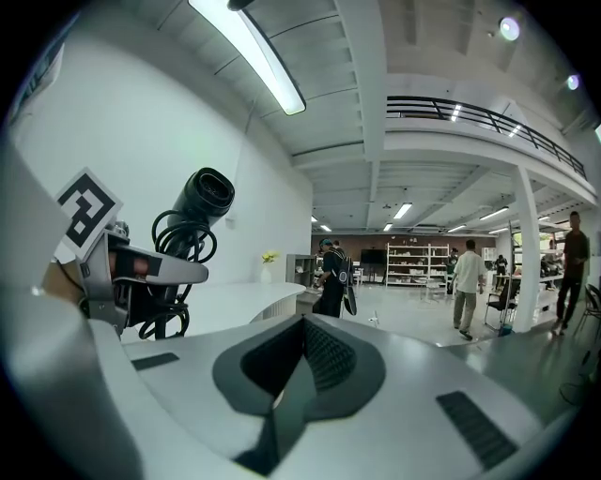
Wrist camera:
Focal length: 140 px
(1) Would you say the point at <377, 272> sits under 10 ft away from the camera?
Solution: No
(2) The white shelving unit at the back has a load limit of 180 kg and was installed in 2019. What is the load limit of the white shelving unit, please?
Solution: 180 kg
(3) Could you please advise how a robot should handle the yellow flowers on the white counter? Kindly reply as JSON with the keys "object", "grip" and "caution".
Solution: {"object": "yellow flowers", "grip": "hold gently from below, away from the petals", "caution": "move slowly and keep upright to avoid crushing or tipping them"}
(4) Give the depth of the point at <243, 225> relative to the camera.
Solution: 4.1 ft
(5) Camera-to-spot @ <200, 198> range?
Solution: 0.5 ft
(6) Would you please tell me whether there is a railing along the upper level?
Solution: Yes, there is.
(7) Is the point at <264, 168> further away from the camera than the point at <200, 331>?
Solution: Yes
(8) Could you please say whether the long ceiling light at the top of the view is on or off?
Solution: It is on.
